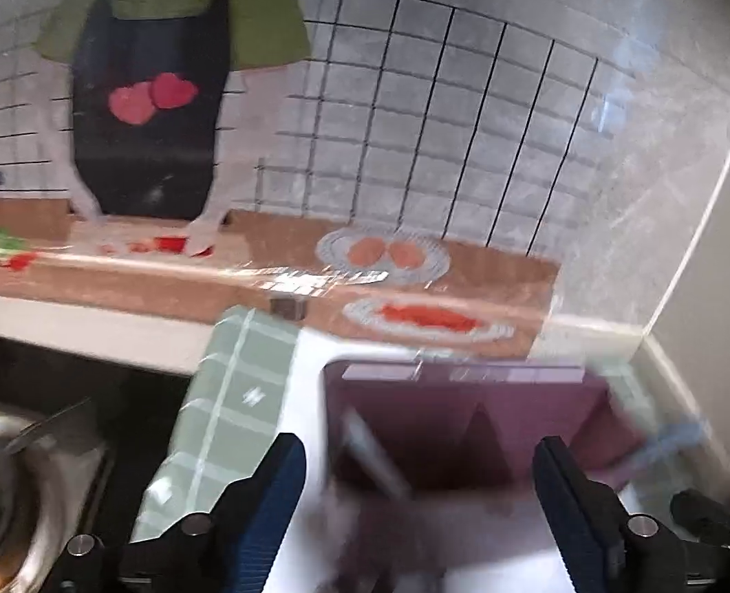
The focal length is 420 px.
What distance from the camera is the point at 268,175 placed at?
1.098 ft

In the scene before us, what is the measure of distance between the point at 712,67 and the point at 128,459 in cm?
58.5

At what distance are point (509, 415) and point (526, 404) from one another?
0.013m

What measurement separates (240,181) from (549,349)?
0.341 m

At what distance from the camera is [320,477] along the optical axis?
280 mm

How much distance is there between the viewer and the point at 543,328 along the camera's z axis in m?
0.402

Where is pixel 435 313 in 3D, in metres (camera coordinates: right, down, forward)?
(0.066, 0.016, 0.393)

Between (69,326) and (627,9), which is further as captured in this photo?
(69,326)

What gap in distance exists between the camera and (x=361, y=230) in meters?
0.361

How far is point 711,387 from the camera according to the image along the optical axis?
0.977 ft

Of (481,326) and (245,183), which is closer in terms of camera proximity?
(245,183)

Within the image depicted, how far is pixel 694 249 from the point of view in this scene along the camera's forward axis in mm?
346

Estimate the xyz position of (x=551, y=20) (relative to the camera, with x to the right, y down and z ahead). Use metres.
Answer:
(0.134, -0.217, 0.253)

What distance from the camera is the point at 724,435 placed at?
26.6 cm

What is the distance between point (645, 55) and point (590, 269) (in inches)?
8.52

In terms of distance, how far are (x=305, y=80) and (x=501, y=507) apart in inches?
12.22

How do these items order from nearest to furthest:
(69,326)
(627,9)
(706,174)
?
1. (627,9)
2. (706,174)
3. (69,326)

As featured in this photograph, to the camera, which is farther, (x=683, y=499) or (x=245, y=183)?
(x=245, y=183)

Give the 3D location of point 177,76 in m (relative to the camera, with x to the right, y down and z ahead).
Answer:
(-0.156, -0.178, 0.285)

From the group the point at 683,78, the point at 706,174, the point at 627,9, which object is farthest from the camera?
the point at 706,174

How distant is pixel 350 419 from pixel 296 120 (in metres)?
0.227

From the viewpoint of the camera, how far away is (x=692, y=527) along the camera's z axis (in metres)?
0.117

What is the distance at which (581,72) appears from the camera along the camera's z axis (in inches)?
10.76
